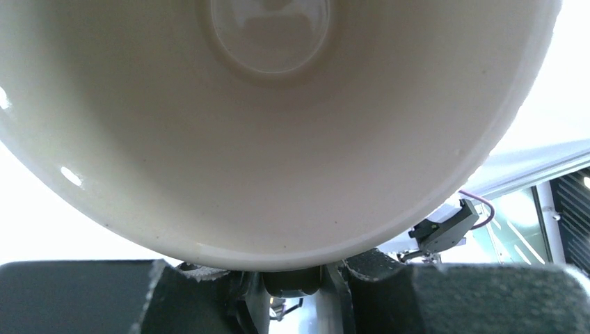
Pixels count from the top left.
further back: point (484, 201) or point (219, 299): Point (484, 201)
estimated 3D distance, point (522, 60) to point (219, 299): 76mm
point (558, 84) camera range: 662mm
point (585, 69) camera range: 641mm
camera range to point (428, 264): 34mm
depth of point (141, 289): 31mm
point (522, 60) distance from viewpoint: 62mm
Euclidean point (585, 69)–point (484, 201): 436mm
